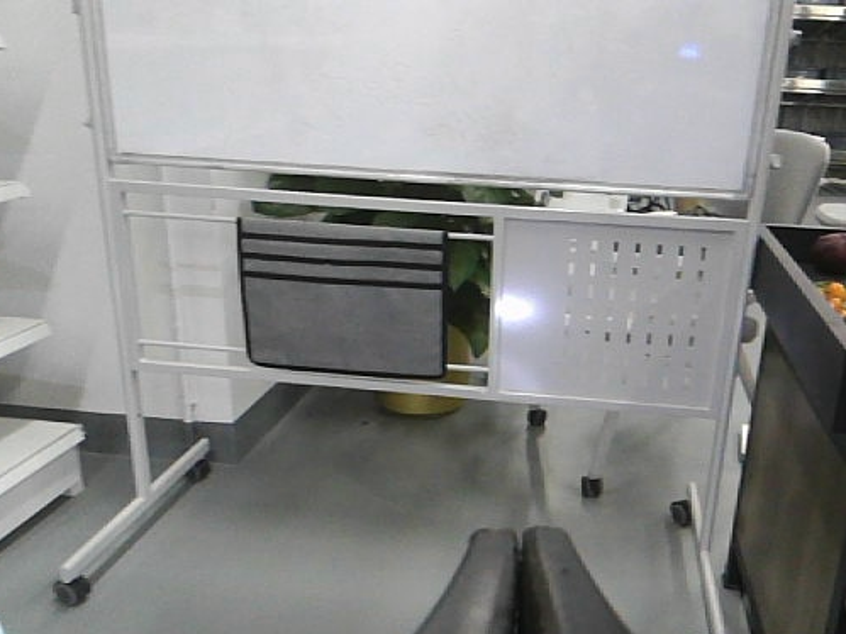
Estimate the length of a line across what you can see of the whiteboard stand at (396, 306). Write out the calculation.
True span ≈ 122.1 cm
Endpoints: (113, 296), (740, 320)
Span in the image = √((740 - 113)² + (320 - 296)²) = 627 px
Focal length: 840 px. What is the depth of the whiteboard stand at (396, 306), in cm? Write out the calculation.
Distance from the camera = focal length × true span / span in the image = 840 × 122.1 / 627 = 163.6 cm
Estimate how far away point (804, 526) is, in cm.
122.7
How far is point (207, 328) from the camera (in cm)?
207.0
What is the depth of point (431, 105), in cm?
148.3
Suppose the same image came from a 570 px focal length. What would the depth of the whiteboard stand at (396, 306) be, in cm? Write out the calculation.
Distance from the camera = focal length × true span / span in the image = 570 × 122.1 / 627 = 111.0 cm
